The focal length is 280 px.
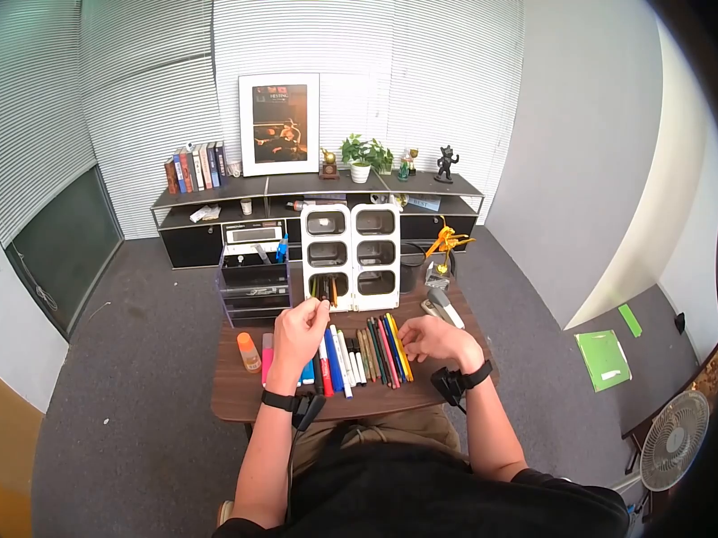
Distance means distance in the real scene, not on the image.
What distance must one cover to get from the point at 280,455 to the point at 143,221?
222.2 cm

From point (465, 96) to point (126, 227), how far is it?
3.122 metres

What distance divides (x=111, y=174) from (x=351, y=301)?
2241mm

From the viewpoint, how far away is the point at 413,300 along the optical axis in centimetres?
67.0

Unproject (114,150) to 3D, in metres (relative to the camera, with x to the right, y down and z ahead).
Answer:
(-1.805, -0.925, 1.311)

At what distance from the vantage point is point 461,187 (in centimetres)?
200.3

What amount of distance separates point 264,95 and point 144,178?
1.125 metres

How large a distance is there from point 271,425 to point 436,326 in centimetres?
31.6

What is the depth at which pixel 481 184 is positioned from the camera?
7.812 feet

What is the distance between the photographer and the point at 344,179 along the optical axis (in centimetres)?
179.4

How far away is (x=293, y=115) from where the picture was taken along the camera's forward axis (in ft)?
5.108

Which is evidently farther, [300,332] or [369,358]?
[369,358]

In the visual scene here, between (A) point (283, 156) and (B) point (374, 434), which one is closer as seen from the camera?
(B) point (374, 434)

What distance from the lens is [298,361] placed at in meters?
0.409

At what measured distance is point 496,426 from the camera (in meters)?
0.360

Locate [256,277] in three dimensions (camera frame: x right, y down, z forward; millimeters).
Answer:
(-207, 17, 533)

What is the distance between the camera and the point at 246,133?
1533 mm

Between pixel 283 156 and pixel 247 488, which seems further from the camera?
pixel 283 156

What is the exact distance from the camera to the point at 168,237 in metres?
1.479

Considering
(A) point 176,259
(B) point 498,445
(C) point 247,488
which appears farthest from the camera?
(A) point 176,259

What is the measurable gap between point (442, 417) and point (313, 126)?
1743mm

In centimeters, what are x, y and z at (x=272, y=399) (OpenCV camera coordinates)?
(-12.8, 20.4, 37.5)

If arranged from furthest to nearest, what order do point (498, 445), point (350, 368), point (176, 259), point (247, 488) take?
point (176, 259) → point (350, 368) → point (498, 445) → point (247, 488)
